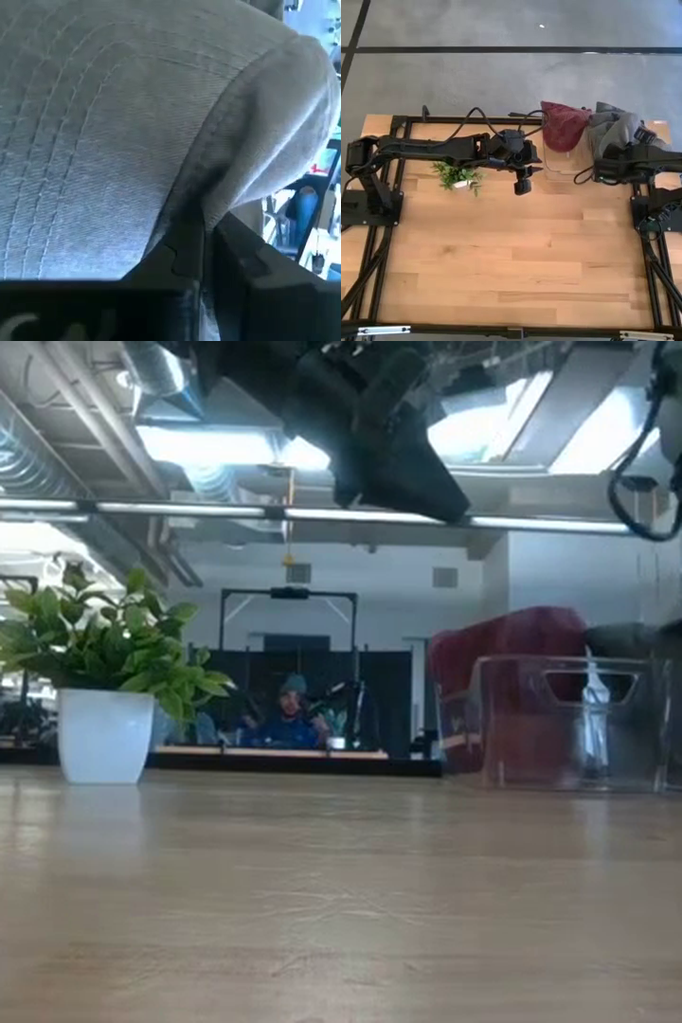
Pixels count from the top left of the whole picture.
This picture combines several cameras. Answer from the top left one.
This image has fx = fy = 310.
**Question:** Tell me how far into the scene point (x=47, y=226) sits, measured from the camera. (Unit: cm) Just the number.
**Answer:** 11.5

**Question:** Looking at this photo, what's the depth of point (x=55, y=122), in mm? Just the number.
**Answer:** 109

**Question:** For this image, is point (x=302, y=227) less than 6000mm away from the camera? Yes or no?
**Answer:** Yes.

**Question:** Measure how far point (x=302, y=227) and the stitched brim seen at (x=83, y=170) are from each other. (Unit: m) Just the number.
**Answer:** 2.636

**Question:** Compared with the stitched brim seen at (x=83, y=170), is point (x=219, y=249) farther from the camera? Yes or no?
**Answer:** No.

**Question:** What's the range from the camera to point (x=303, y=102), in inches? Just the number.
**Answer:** 4.3

